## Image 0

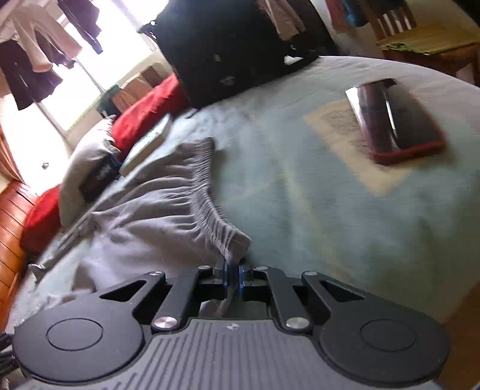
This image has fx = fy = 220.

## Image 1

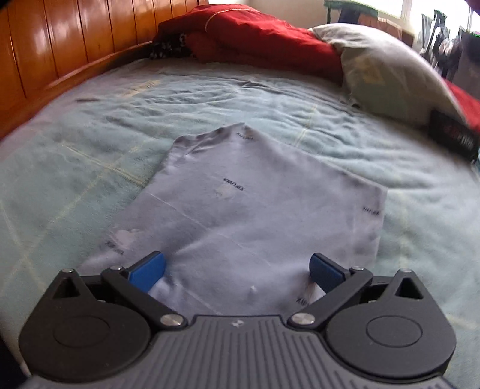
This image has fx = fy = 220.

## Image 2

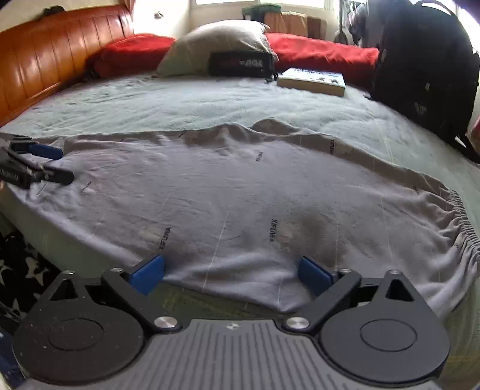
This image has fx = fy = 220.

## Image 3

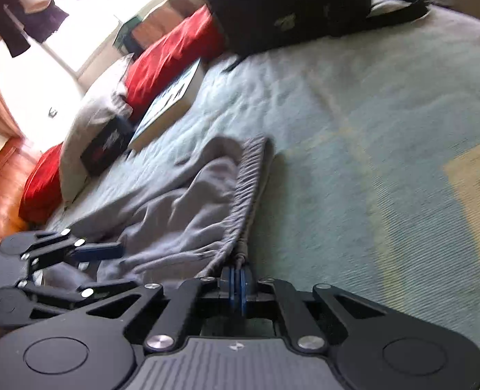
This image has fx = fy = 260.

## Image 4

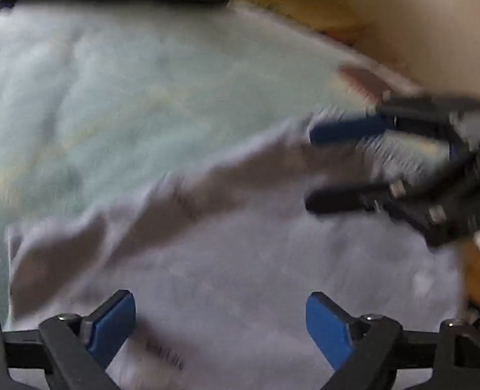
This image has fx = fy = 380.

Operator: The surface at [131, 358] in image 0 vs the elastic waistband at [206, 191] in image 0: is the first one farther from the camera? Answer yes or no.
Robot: No
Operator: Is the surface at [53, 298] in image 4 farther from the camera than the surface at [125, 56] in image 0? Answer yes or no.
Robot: No
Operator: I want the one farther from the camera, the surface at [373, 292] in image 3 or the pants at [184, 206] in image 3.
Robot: pants at [184, 206] in image 3
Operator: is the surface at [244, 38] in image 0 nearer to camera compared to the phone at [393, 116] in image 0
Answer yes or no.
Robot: No
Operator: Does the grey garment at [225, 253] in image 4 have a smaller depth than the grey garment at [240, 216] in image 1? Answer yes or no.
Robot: No
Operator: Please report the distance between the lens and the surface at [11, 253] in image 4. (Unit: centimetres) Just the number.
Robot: 17.0
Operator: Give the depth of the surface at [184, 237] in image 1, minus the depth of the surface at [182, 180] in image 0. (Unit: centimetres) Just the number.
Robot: -12.4
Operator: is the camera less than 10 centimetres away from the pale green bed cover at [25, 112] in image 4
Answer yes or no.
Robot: No
